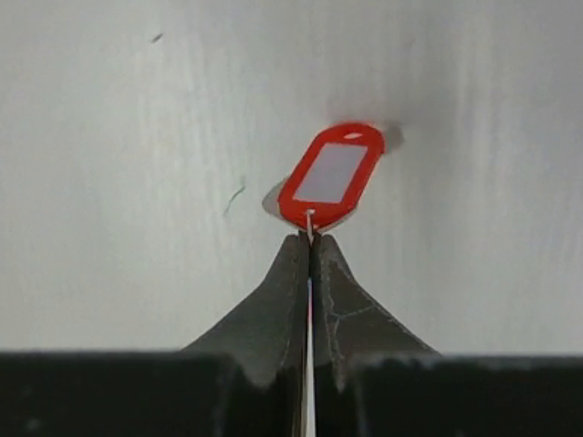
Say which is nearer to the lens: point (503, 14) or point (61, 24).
point (503, 14)
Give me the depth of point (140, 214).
214 mm
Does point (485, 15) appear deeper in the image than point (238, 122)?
no
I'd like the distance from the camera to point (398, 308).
212 mm
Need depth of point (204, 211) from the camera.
209 mm
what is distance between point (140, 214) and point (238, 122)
52 mm
